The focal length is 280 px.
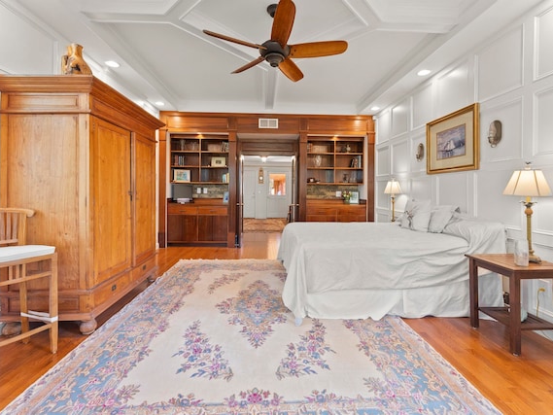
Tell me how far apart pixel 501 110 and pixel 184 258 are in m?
4.59

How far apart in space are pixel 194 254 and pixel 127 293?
2.08 metres

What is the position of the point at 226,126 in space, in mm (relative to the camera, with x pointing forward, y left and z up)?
(5691, 1025, 1661)

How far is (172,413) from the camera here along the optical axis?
1.36 m

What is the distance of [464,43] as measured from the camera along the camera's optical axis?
2949 mm

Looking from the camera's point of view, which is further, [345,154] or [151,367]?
[345,154]

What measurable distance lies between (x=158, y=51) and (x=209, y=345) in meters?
3.53

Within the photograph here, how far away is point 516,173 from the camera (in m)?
2.23

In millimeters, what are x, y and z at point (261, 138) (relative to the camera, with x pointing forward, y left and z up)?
(6487, 347, 1616)

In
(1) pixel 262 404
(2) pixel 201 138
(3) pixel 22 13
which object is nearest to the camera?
(1) pixel 262 404

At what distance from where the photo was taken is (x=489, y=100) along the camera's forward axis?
112 inches

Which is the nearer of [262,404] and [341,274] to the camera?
[262,404]

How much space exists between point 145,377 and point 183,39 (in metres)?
3.40

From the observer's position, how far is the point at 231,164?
5653 mm

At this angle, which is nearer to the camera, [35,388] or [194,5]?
[35,388]

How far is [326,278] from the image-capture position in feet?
7.88

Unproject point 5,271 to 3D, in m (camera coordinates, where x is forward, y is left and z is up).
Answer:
(2.06, 2.05, -0.48)

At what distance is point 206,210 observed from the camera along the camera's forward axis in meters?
5.73

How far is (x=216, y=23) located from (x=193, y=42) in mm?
445

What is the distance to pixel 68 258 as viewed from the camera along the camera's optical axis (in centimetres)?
211

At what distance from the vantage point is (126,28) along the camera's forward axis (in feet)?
9.88

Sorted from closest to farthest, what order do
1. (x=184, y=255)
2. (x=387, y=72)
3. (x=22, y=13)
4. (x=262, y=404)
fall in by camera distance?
(x=262, y=404), (x=22, y=13), (x=387, y=72), (x=184, y=255)

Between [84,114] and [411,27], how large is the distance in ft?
10.3
